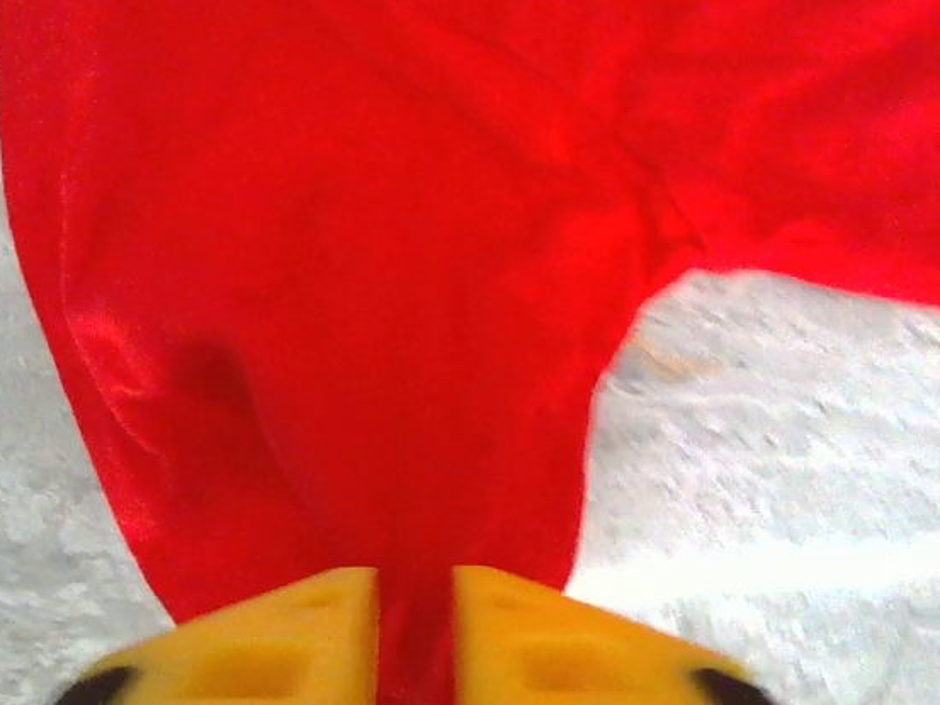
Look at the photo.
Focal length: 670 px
Q: Would the gripper still be short of the red t-shirt at (362, 250) after advancing 6 centimeters in the direction it points? Reply YES or NO.
A: YES
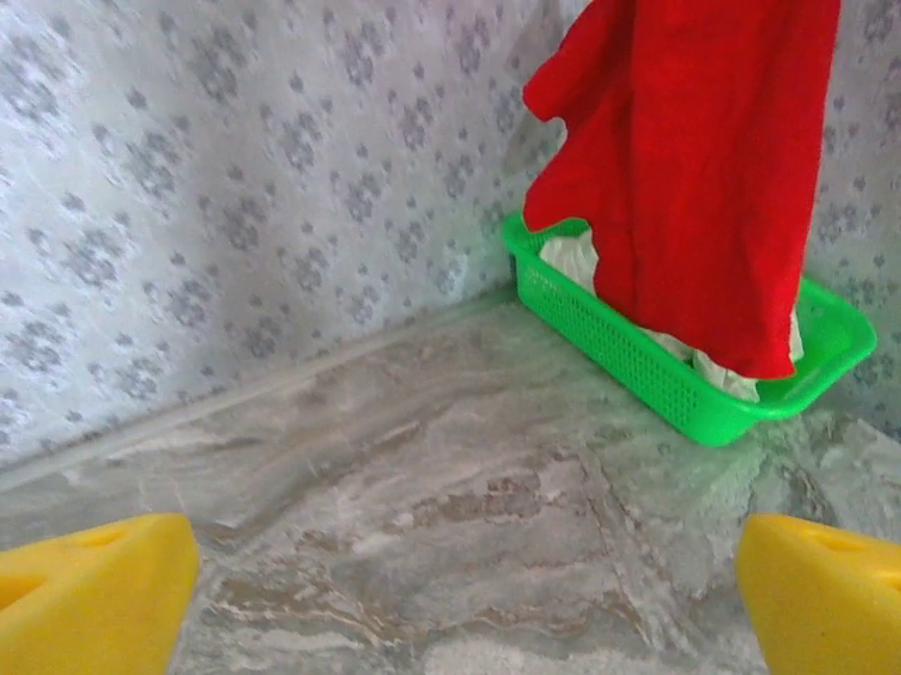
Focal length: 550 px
Q: Would the gripper still be short of the red shirt at (690, 169) after advancing 20 centimeters in the direction it points? Reply YES or NO.
A: YES
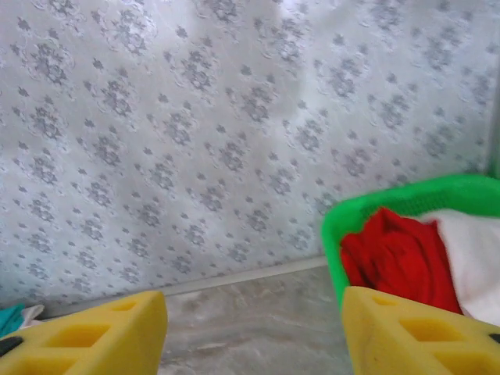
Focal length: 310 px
Q: Would the gripper still be short of the red t-shirt at (394, 250) after advancing 30 centimeters in the direction it points? Reply YES or NO.
A: NO
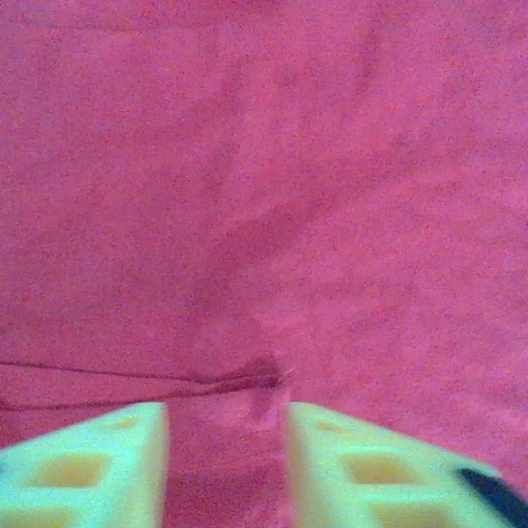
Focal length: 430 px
Q: Would the gripper still be short of the red cloth at (213, 198) after advancing 9.2 centimeters in the direction it points? Reply YES or NO.
A: NO
